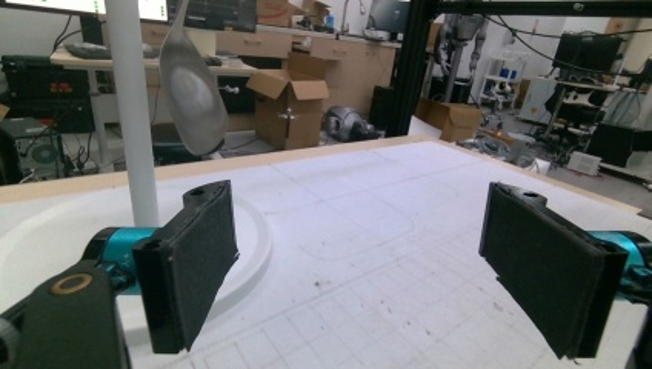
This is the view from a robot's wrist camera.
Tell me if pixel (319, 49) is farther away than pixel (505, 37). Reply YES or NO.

NO

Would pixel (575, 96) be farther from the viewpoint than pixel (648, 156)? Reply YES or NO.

YES

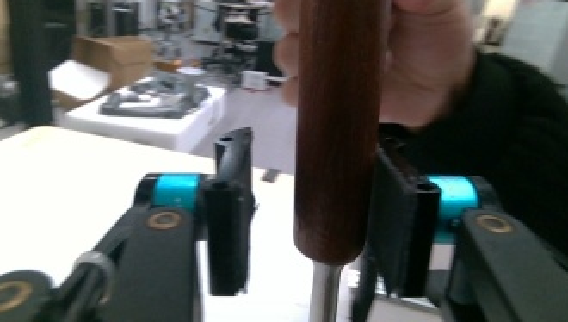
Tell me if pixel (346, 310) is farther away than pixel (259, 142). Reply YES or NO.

NO

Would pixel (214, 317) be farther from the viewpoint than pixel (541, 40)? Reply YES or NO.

NO

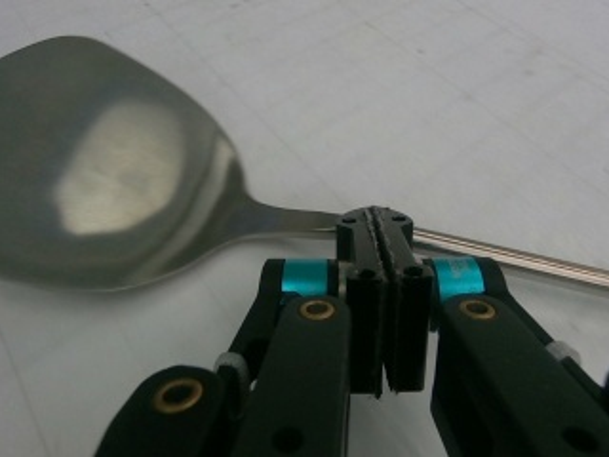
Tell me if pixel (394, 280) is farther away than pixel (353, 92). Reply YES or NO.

NO

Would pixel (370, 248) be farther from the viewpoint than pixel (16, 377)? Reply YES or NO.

NO

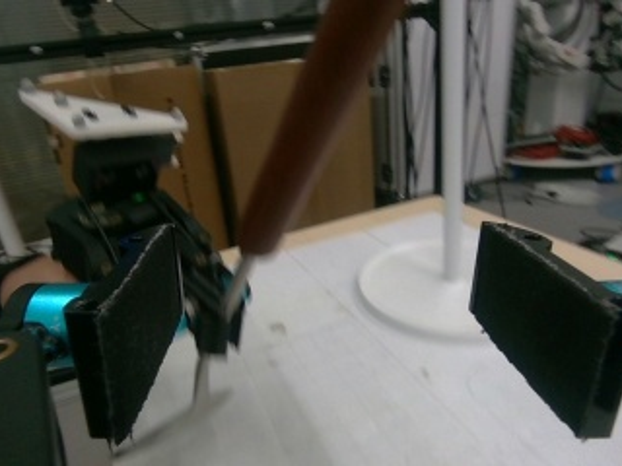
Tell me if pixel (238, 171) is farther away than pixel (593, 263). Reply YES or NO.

YES

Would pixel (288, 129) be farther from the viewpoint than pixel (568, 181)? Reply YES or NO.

NO

